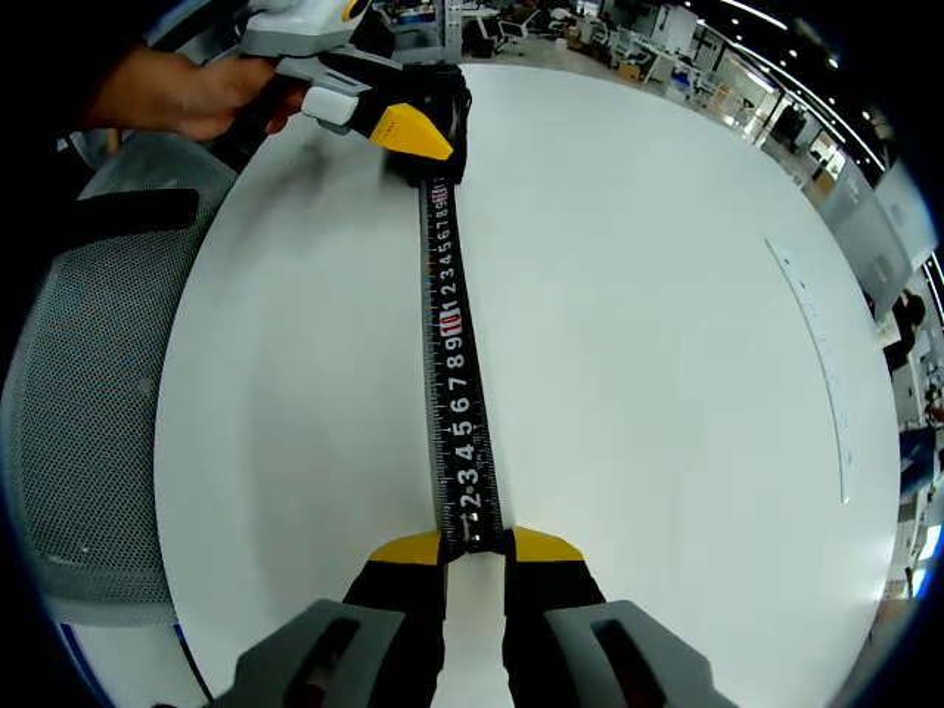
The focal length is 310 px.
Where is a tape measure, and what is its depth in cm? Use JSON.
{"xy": [460, 443], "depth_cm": 11.9}
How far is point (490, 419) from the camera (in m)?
0.140
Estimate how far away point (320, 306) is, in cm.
15.8
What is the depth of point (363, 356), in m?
0.149
